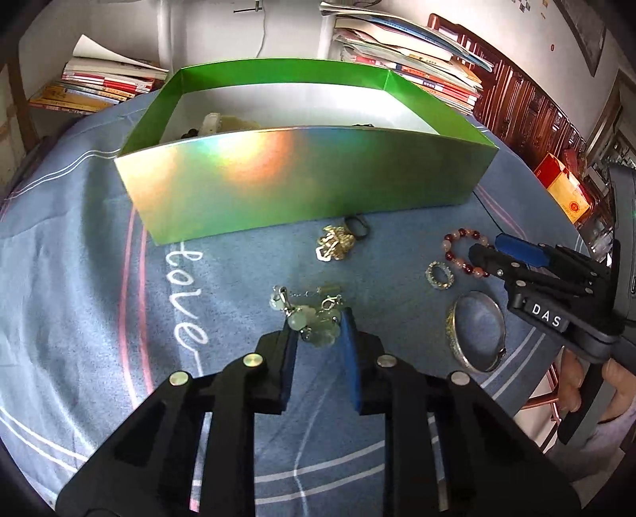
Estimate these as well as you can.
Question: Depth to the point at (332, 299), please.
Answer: 137 mm

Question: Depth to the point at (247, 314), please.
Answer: 129 mm

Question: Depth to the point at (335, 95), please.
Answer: 277 mm

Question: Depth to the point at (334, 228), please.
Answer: 153 mm

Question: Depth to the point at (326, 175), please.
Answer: 138 mm

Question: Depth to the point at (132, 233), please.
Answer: 144 mm

